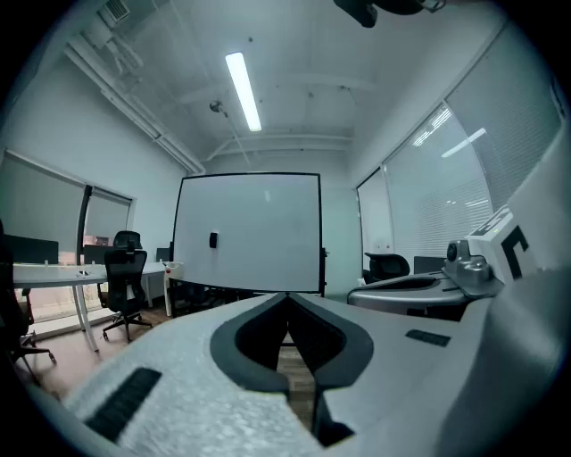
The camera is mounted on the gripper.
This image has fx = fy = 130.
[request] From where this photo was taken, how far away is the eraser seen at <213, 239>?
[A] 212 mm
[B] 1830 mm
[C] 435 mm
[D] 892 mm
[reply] D
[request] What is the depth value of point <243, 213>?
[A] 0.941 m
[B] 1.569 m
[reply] A
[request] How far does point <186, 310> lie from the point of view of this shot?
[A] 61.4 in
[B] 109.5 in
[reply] A
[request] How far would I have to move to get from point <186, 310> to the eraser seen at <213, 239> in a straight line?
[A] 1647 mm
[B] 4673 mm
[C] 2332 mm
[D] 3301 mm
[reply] A
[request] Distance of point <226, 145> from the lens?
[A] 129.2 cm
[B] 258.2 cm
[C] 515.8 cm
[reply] B
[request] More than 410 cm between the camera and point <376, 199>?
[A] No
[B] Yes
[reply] A
